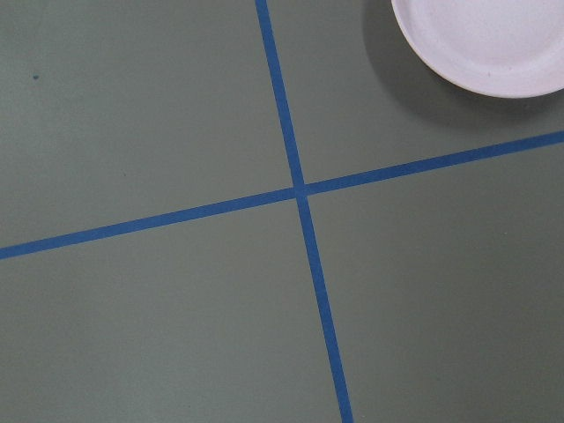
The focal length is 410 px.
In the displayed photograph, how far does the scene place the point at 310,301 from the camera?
36.4 centimetres

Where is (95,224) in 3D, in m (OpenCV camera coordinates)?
(-0.171, 0.010, 0.375)

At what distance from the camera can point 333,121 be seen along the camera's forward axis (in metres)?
0.364

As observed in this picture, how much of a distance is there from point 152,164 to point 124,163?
2.5cm

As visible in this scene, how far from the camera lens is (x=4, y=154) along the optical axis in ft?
1.247

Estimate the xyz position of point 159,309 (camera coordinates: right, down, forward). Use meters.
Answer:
(-0.111, 0.088, 0.371)

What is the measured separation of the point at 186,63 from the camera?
0.372 metres

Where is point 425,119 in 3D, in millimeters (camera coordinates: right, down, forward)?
(126, -82, 359)

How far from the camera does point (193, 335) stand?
369 millimetres

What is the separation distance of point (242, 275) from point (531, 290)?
0.828 ft

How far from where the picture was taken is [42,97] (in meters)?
0.379

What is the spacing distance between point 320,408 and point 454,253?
0.593 ft

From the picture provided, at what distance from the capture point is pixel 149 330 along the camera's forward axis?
1.218 feet

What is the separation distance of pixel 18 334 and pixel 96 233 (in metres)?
0.119

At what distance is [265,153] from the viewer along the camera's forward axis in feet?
1.205

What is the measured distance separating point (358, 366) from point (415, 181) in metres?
0.170

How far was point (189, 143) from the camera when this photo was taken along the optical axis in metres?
0.371

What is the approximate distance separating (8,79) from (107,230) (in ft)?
0.562
